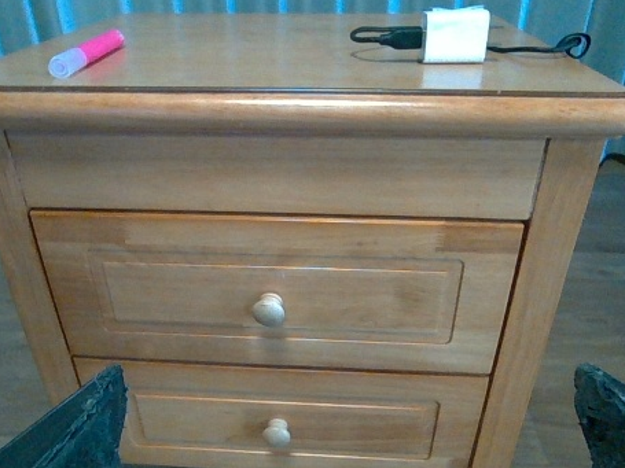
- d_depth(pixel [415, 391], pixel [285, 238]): 3 inches
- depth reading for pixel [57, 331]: 18 inches
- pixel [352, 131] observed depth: 14 inches
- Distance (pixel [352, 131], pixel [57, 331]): 12 inches
